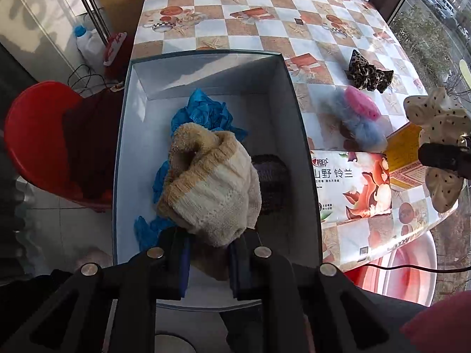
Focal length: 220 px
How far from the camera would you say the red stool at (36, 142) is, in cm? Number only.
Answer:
44.1
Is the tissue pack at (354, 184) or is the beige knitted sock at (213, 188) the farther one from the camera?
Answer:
tissue pack
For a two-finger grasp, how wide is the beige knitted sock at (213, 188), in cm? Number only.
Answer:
5.0
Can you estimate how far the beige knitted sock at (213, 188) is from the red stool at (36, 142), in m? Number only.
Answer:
0.574
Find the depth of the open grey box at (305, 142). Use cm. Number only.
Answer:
21.8
